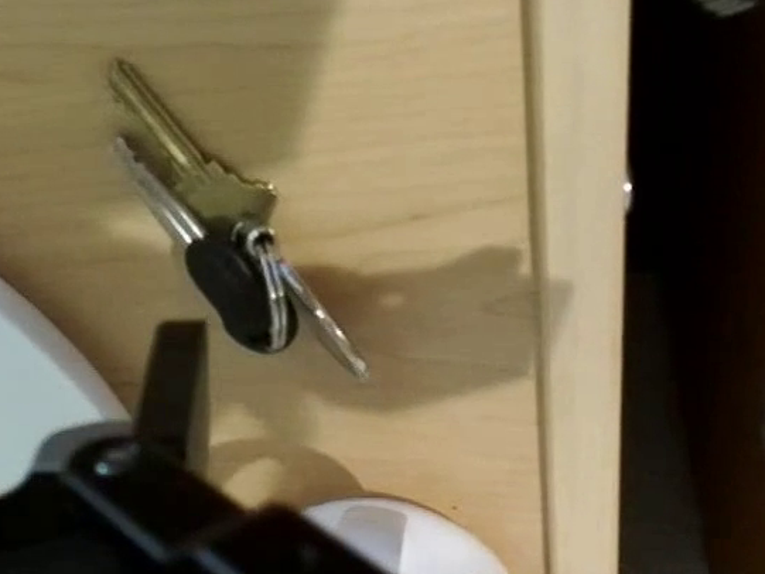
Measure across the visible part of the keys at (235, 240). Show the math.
True size ≈ 7.4 cm
Endpoints: (133, 64), (294, 340)
Apparent size = √((294 - 133)² + (340 - 64)²) = 320 px
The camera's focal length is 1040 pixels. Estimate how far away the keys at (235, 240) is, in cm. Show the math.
Depth = focal length × true size / apparent size = 1040 × 7.4 / 320 = 24.1 cm
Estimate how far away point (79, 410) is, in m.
0.28
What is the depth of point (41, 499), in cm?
11.5
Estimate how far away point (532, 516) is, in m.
0.28
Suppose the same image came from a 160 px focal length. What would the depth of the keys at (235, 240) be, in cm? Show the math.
Depth = focal length × true size / apparent size = 160 × 7.4 / 320 = 3.7 cm
